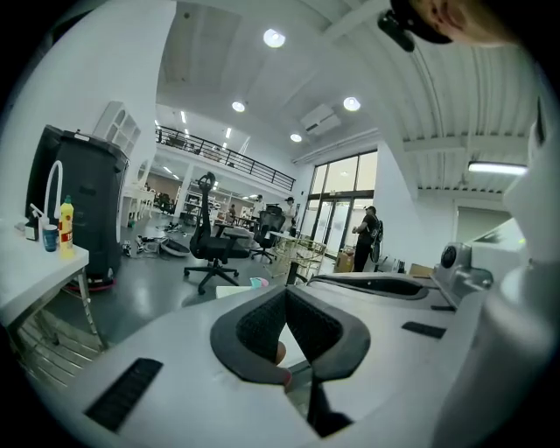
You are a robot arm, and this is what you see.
depth reading for the surface at [216, 189]:
5.9 metres
estimated 3D distance, the surface at [316, 204] to the surface at [227, 180]:
4.2 metres
the surface at [353, 202] distance from the surface at [326, 201]:
1.2 metres
the surface at [316, 204] distance from viewpoint:
5.8 metres
the surface at [227, 180] depth (from camera):
5.6 metres
measured distance the surface at [216, 189] to the surface at [304, 201]:
4.2 metres
the surface at [353, 202] vs the surface at [313, 181] farther:
the surface at [313, 181]
